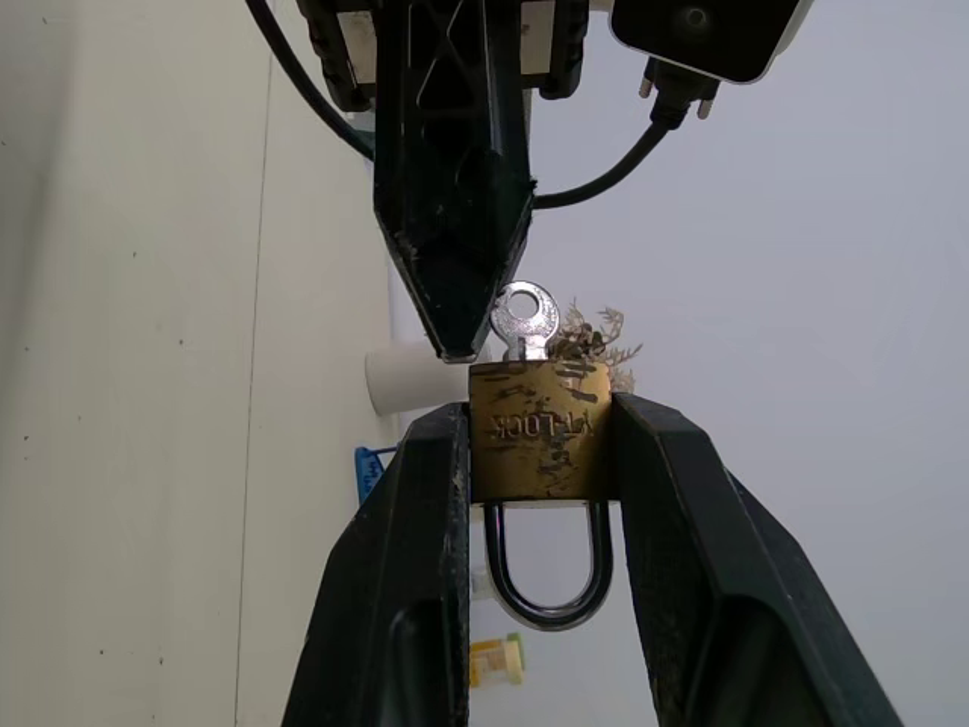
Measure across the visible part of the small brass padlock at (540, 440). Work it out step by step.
Actual size ≈ 6.0 cm
Opposite edges: (538, 285), (544, 628)
Size in pixels = √((544 - 538)² + (628 - 285)²) = 343 px
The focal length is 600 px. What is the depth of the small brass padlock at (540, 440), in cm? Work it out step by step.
Depth = focal length × actual size / size in pixels = 600 × 6.0 / 343 = 10.5 cm
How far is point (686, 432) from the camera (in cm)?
8.2
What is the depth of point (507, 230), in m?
0.103
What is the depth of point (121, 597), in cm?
21.3
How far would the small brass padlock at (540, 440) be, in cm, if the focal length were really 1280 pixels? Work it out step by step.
Depth = focal length × actual size / size in pixels = 1280 × 6.0 / 343 = 22.4 cm
